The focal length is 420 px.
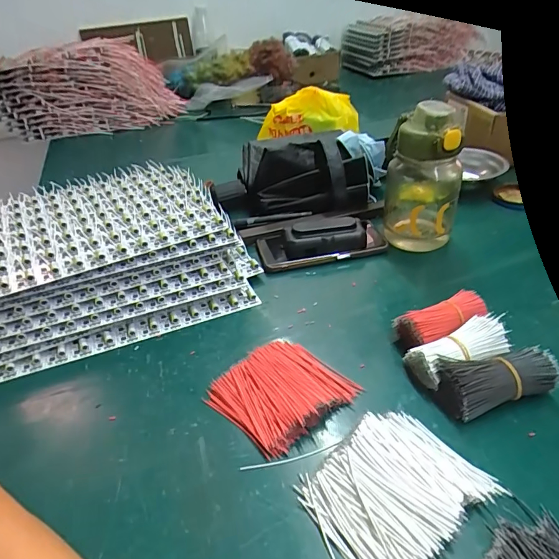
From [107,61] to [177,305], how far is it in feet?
2.74

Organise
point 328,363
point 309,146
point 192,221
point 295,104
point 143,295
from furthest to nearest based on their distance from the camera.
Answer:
point 295,104 → point 309,146 → point 192,221 → point 143,295 → point 328,363

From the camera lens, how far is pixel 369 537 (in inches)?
10.55

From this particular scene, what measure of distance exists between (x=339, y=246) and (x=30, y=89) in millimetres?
880

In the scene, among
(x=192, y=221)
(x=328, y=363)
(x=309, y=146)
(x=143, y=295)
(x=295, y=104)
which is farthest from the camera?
(x=295, y=104)

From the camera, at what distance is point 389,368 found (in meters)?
0.39

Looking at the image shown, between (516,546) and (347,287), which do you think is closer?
(516,546)

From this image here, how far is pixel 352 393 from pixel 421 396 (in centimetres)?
6.0

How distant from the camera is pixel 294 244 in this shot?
537mm

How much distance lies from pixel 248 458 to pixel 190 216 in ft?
0.99

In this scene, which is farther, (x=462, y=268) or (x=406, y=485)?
(x=462, y=268)

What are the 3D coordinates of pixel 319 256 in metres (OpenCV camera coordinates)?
(0.050, -0.029, 0.529)

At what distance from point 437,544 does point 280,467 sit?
115 millimetres

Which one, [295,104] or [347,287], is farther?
[295,104]

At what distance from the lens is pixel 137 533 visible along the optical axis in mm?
285

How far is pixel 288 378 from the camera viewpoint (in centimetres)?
36.7

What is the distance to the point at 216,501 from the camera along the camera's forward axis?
0.976ft

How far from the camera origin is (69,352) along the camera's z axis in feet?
1.39

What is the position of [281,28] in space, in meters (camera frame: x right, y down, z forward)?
(0.004, -0.712, 1.197)

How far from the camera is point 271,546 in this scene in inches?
10.73

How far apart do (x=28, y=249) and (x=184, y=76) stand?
80.9cm

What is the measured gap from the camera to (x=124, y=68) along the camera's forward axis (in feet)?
3.38

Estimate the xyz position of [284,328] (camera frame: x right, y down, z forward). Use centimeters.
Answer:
(0.5, 5.1, 44.2)
